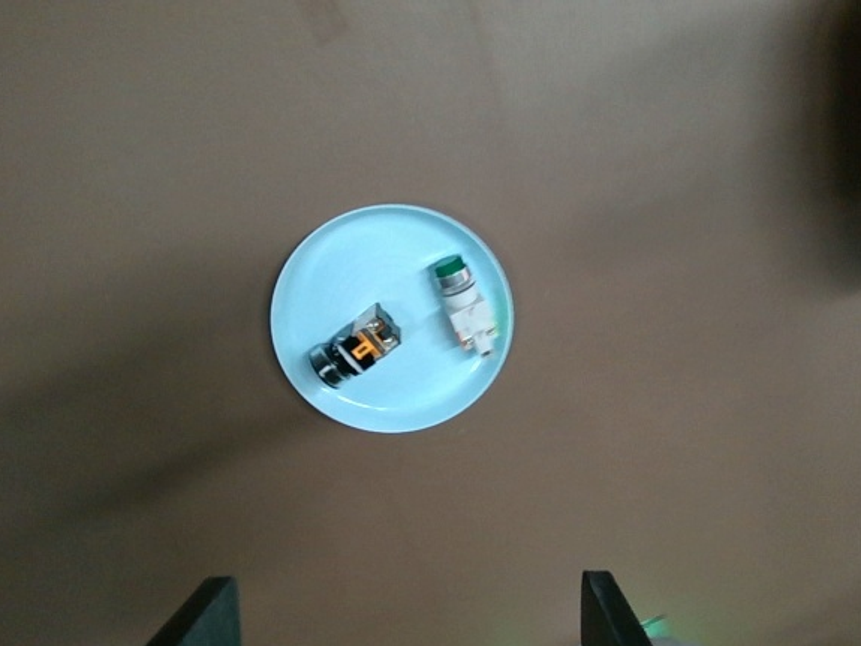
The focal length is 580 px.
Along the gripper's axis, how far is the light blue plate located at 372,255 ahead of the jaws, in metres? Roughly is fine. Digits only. 0.29
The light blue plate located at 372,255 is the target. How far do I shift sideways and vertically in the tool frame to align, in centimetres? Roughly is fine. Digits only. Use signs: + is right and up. -5, 12
